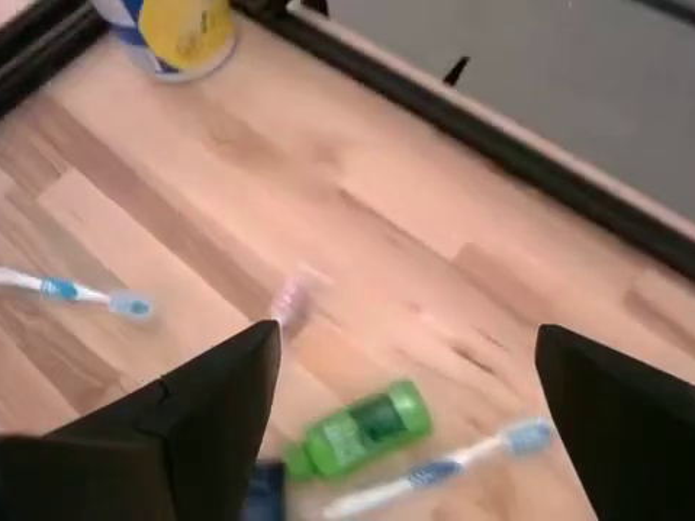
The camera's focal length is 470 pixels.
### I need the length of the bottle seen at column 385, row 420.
It measures roughly 10.1 cm.

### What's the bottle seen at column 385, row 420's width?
Something like 3.6 cm.

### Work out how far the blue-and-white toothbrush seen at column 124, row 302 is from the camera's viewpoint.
About 36.2 cm from the camera.

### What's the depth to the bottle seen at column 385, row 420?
The camera is 30.0 cm from the bottle seen at column 385, row 420.

